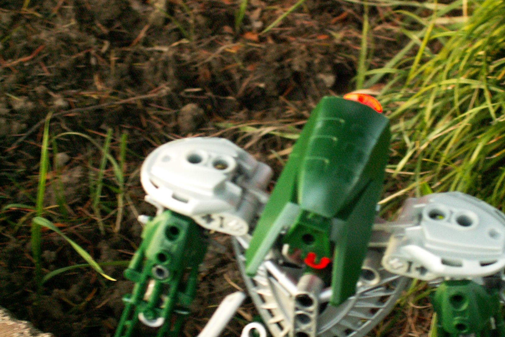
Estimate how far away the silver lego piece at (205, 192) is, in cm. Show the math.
Edges: (148, 155), (263, 205)
Actual span ≈ 3.5 cm
Apparent span = sqrt((263 - 148)^2 + (205 - 155)^2) = 125 px
Focal length ≈ 1160 px
Depth = focal length * actual span / apparent span = 1160 * 3.5 / 125 = 32.5 cm
